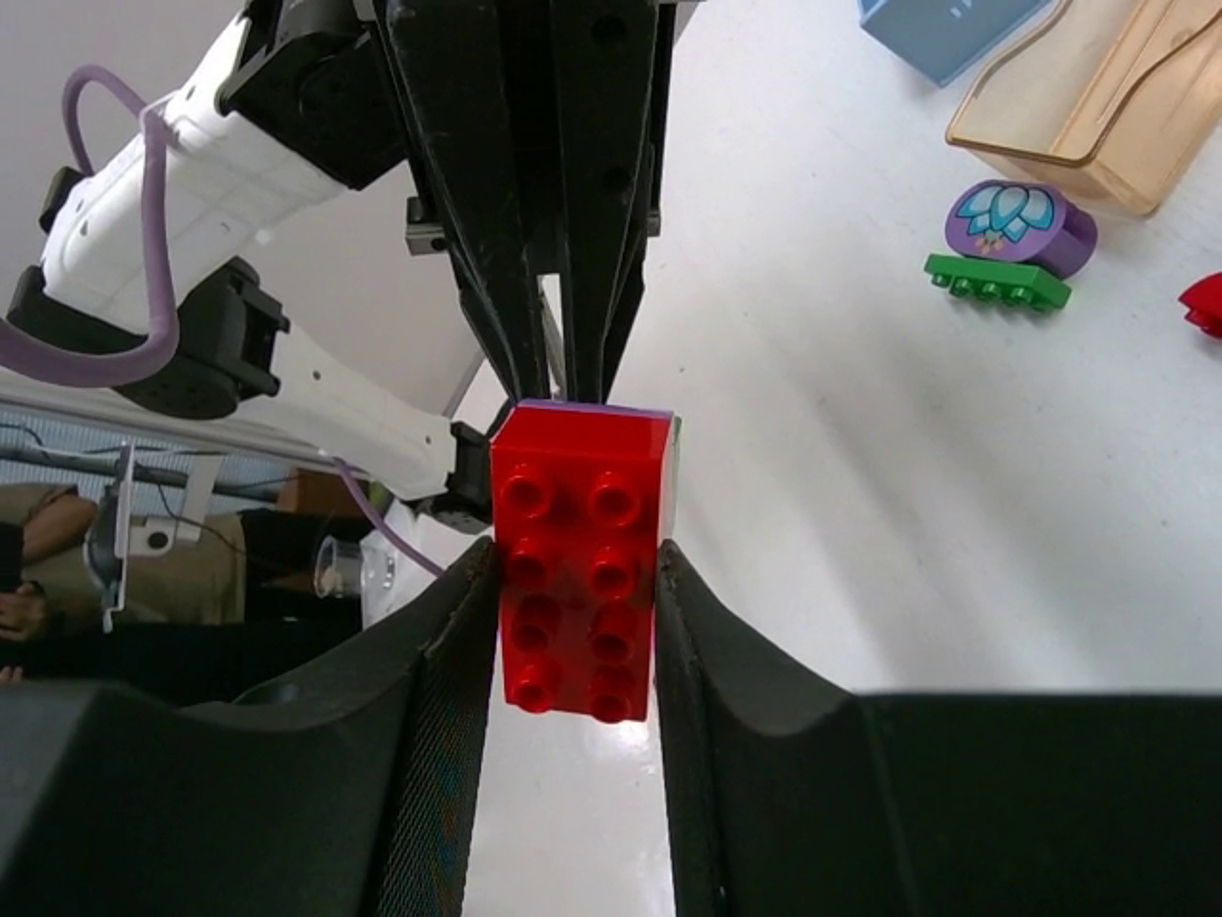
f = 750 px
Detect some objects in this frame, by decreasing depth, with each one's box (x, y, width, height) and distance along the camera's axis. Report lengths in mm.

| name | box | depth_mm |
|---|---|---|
| clear plastic container | [313, 537, 82, 61] | 1112 |
| clear plastic container | [947, 0, 275, 214] | 361 |
| purple cylindrical toy | [945, 180, 153, 99] | 356 |
| green toy brick | [924, 254, 147, 59] | 350 |
| red plastic toy | [491, 401, 187, 321] | 137 |

